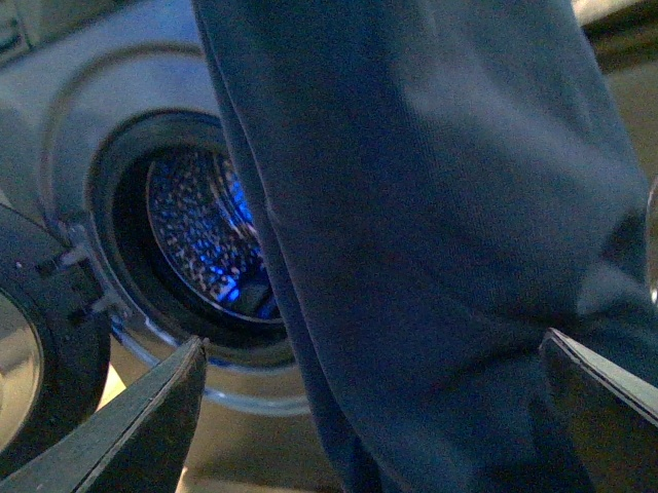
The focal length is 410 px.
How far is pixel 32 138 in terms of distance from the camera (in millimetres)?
475

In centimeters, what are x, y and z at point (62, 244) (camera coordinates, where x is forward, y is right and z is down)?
(54.7, -36.0, -0.9)

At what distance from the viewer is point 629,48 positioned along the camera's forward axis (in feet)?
1.017

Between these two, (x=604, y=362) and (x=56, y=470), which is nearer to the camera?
(x=56, y=470)

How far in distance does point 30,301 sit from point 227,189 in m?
0.279

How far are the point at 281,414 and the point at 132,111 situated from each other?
45.7cm

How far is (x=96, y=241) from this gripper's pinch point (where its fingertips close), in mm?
549

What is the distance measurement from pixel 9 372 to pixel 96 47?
1.281ft

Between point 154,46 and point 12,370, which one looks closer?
point 154,46

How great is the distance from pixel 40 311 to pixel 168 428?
53.5 centimetres

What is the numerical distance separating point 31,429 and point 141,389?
563 mm

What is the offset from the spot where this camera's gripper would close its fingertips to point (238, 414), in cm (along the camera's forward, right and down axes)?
(55.4, -15.5, 24.0)

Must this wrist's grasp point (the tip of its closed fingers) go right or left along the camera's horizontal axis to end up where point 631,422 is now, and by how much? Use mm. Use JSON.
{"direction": "right", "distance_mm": 46}

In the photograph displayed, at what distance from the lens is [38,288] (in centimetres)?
50.7

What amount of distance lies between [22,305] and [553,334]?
1.890 ft

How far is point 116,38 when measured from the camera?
0.394 metres

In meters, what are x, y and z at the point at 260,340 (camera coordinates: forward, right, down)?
(0.608, -0.102, 0.132)

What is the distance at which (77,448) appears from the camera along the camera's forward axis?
65mm

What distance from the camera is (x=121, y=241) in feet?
1.836

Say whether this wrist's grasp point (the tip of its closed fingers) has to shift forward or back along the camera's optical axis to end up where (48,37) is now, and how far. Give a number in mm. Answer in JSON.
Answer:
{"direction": "forward", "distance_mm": 311}

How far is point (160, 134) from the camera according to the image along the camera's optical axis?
0.444 meters

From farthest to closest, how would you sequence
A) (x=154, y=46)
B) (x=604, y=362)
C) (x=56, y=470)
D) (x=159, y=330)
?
(x=159, y=330), (x=154, y=46), (x=604, y=362), (x=56, y=470)

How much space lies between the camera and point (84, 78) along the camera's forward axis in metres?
0.425

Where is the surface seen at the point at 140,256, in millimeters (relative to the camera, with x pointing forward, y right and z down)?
(593, -275, 7)

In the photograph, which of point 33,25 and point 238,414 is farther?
point 238,414

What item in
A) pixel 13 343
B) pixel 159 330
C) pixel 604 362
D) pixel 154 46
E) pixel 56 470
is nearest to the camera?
pixel 56 470

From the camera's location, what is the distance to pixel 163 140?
44.7 cm
